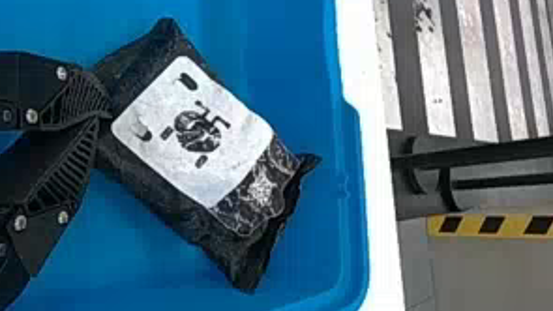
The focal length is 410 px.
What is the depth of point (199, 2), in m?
0.272
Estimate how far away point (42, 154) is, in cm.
14.7
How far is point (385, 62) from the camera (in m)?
2.070
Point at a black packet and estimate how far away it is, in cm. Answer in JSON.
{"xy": [210, 169], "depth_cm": 20.7}
